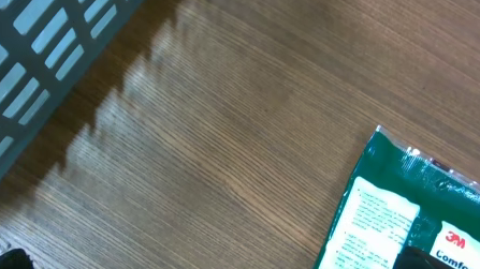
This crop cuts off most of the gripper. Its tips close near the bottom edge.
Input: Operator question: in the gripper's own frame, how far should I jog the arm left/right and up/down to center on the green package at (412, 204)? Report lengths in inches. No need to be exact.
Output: Right: 6 in, then down: 3 in
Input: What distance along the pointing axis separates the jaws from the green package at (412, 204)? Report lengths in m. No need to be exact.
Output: 0.15 m
